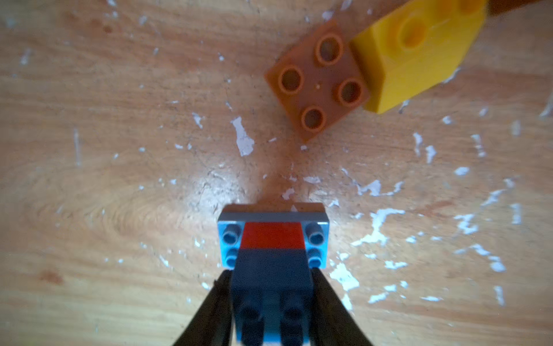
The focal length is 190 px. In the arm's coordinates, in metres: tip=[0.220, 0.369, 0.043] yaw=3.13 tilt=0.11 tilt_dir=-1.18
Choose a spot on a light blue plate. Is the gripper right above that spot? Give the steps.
Light blue plate: at (229, 239)
Where the gripper would land: (271, 279)
Offset right in the image ~ -0.025 m
Offset up in the image ~ 0.008 m
Image right, in the arm's axes = (cos(yaw), sin(yaw)) = (cos(3.13), sin(3.13)) = (-1.000, 0.012)
Image up, in the arm's axes = (-sin(yaw), cos(yaw)) = (-0.012, -1.000)
Move = offset right * image right + offset up * image up = -0.025 * (-1.000, 0.012) + 0.008 * (-0.012, -1.000) = (0.025, -0.008) m
Goal = tip + move = (0.220, 0.369) + (0.025, -0.008) = (0.245, 0.361) m
Length of the move = sqrt(0.025**2 + (-0.008)**2) = 0.026 m
Lined up (within 0.02 m)? 0.026 >= 0.02, so no
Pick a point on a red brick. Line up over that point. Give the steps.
Red brick: at (272, 236)
Where the gripper would land: (271, 279)
Offset right in the image ~ 0.000 m
Offset up in the image ~ 0.017 m
Image right, in the arm's axes = (cos(yaw), sin(yaw)) = (cos(3.13), sin(3.13)) = (-1.000, 0.012)
Image up, in the arm's axes = (-sin(yaw), cos(yaw)) = (-0.012, -1.000)
Move = offset right * image right + offset up * image up = 0.000 * (-1.000, 0.012) + 0.017 * (-0.012, -1.000) = (0.000, -0.017) m
Goal = tip + move = (0.220, 0.369) + (0.000, -0.017) = (0.220, 0.352) m
Length of the move = sqrt(0.000**2 + (-0.017)**2) = 0.017 m
Lined up before the move (within 0.02 m)? 0.017 < 0.02, so yes
